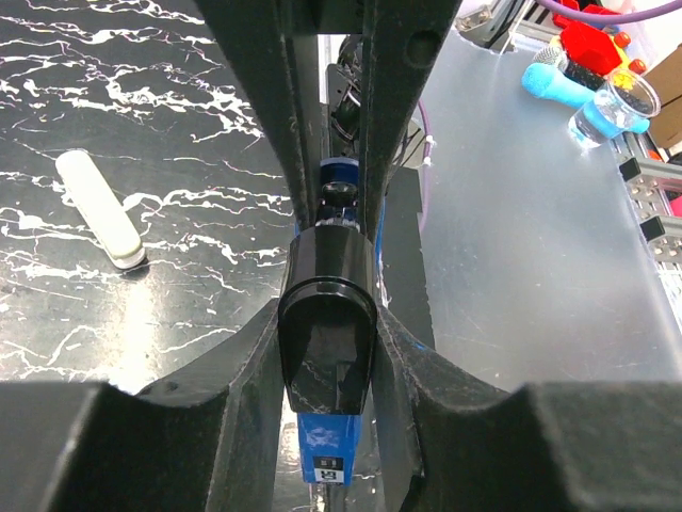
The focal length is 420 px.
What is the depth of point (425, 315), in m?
0.454
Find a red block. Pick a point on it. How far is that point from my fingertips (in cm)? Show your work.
Where the fingertips would meet: at (327, 310), depth ≈ 14.9 cm
Red block: at (588, 47), depth ≈ 68.9 cm
Ahead = object depth - fingertip depth = 68.9 - 14.9 = 54.0 cm
Right of the fingertips ≈ 42.9 cm
Down from the fingertips ≈ -37.2 cm
Total distance = sqrt(ahead^2 + right^2 + down^2) = sqrt(54.0^2 + 42.9^2 + (-37.2)^2) = 78.4 cm
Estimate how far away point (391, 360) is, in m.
0.092
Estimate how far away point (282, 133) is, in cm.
11.7
